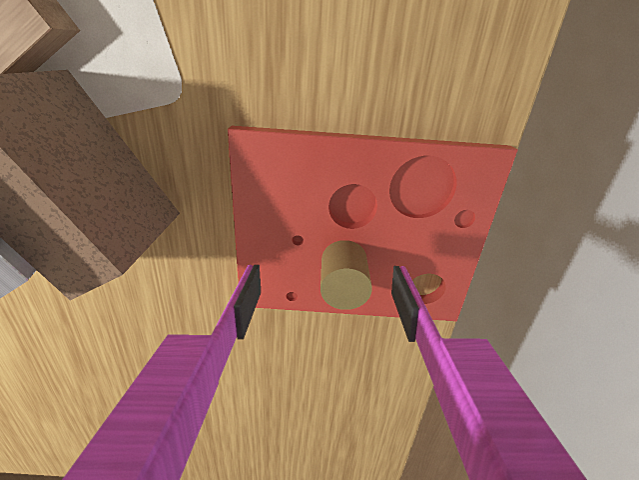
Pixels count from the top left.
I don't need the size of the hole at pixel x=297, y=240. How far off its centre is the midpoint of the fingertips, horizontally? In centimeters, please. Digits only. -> 3
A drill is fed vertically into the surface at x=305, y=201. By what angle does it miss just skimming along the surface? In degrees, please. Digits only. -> 90
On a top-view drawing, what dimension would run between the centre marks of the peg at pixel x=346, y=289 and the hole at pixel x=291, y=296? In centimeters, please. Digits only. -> 5
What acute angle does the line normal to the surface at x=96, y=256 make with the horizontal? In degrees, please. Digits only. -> 89
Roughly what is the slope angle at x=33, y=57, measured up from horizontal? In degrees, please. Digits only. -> 90
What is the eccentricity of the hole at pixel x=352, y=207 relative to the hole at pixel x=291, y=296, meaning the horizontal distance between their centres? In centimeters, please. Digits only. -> 8
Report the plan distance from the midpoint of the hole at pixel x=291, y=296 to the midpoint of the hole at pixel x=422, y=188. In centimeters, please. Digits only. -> 12
